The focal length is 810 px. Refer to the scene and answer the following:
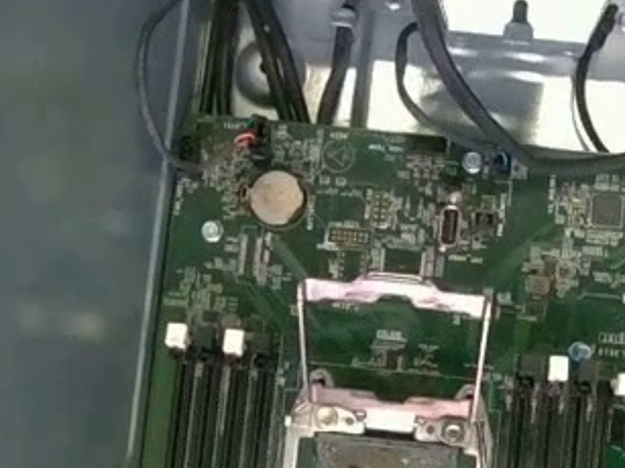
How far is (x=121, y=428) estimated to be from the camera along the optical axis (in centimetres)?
29.3

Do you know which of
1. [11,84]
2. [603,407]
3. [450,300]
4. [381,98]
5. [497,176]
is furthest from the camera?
[381,98]

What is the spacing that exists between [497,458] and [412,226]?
0.091 meters

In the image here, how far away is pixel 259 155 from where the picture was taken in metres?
0.313

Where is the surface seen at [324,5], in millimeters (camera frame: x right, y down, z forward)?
(6, -92, 336)

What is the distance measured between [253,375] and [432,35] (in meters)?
0.138

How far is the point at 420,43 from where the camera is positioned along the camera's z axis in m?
0.324

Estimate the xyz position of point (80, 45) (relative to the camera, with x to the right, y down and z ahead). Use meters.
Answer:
(-0.063, -0.051, 0.237)

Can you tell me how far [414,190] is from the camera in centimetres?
30.3

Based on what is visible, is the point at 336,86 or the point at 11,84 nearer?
the point at 11,84

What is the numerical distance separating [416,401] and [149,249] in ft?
0.367

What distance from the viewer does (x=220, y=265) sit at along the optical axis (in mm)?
311

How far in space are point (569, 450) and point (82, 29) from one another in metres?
0.207

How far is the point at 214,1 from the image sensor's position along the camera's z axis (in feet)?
1.115

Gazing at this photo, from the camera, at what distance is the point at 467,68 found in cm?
31.9

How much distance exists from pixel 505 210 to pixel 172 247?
0.126 metres

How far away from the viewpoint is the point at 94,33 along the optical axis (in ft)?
0.808

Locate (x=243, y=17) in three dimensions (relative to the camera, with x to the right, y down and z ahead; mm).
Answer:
(-27, -87, 338)

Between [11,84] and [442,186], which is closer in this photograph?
[11,84]

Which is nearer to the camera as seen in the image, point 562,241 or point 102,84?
point 102,84

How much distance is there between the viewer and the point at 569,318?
287 millimetres

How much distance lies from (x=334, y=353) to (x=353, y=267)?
32 mm

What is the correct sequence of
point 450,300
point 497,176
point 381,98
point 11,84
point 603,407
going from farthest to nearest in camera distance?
point 381,98 > point 497,176 > point 603,407 > point 450,300 > point 11,84
